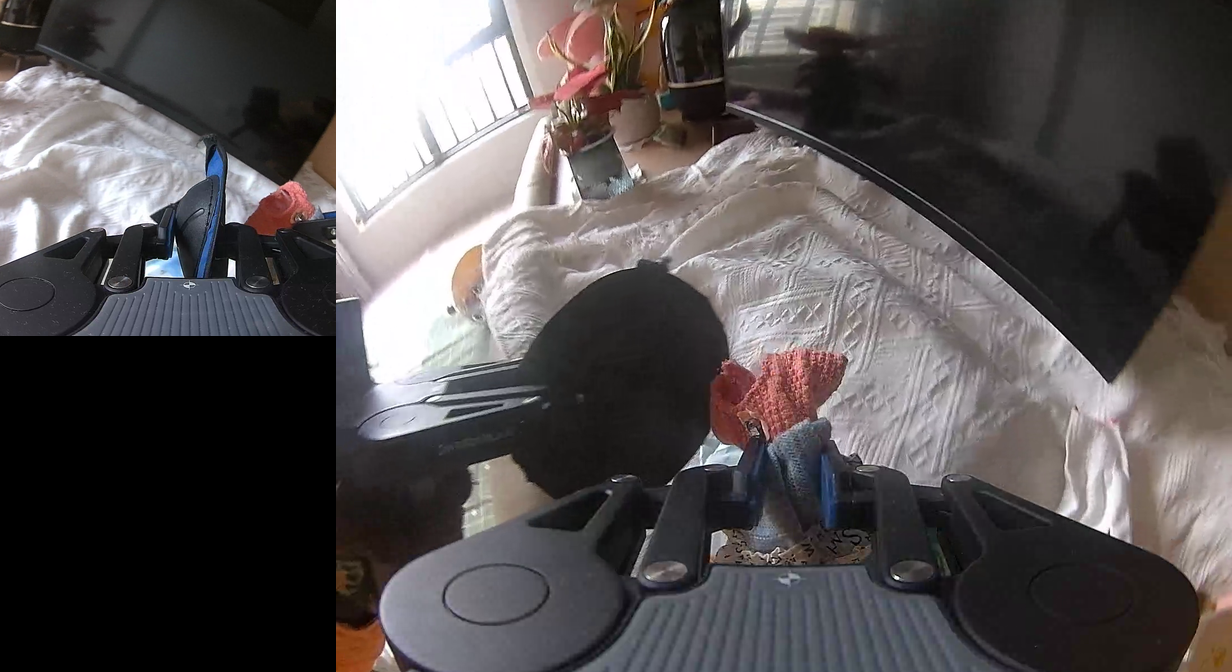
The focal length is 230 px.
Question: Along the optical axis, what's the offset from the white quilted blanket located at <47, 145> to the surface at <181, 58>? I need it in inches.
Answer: 3.1 inches

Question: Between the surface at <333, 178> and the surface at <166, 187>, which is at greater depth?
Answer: the surface at <333, 178>

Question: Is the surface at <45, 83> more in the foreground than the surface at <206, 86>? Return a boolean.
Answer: false

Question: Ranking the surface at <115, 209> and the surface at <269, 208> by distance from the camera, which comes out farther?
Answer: the surface at <115, 209>

